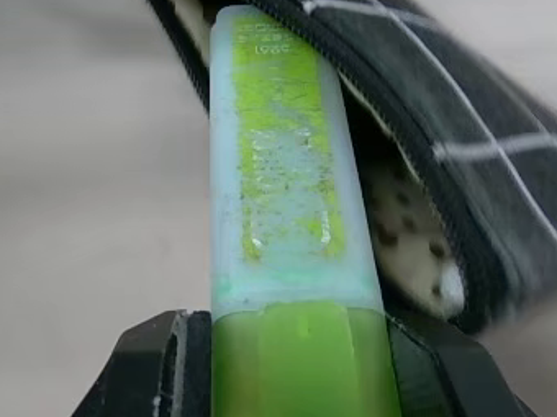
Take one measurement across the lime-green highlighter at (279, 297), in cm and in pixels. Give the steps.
Physical size ≈ 2.4 cm
Endpoints: (211, 299), (378, 295)
Apparent size = √((378 - 211)² + (299 - 295)²) = 167 px
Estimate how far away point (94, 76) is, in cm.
25.5
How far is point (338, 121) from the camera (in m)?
0.114
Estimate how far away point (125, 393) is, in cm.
7.1
